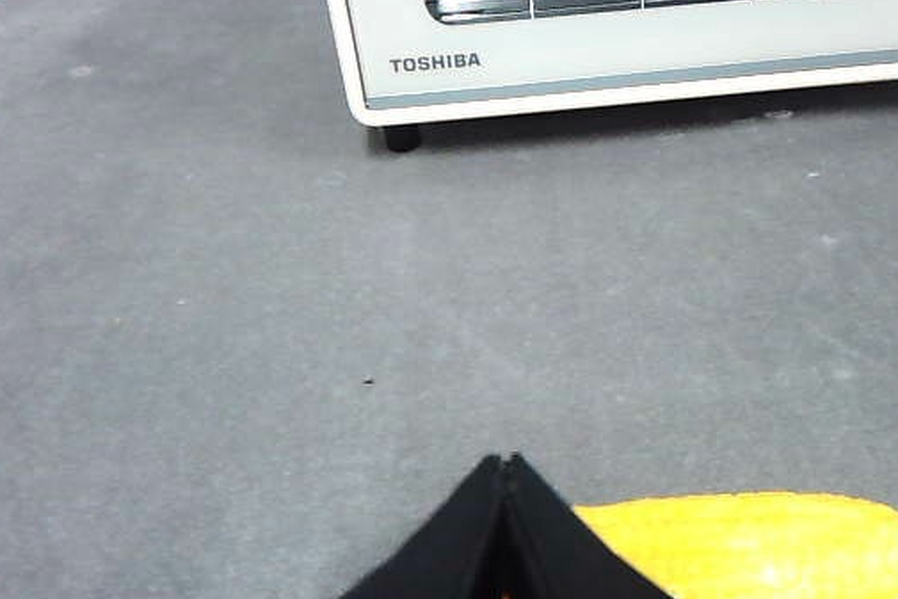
- The yellow vegetable at (760, 562) is to the right of the end effector, true? Answer in JSON.
- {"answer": true}
- The oven is to the right of the end effector, true? Answer in JSON.
- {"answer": true}
- What's the depth of the oven in this frame, in millimetres? Answer in JSON.
- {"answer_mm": 371}
- How far off is the yellow vegetable at (760, 562) from whoever took this picture, in millimetres? Answer in JSON.
- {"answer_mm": 179}
